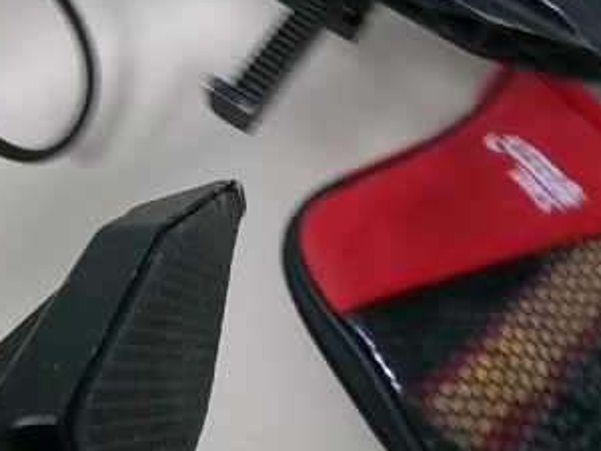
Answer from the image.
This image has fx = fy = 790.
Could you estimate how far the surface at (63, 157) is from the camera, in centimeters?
Approx. 29.8cm
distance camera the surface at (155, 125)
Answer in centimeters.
Approx. 29.6cm
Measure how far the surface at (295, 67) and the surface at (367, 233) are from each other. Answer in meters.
Approx. 0.058m
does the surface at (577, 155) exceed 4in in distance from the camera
Yes
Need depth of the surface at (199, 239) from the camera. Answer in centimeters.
Approx. 9.2cm
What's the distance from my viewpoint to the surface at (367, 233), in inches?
Approx. 9.4in
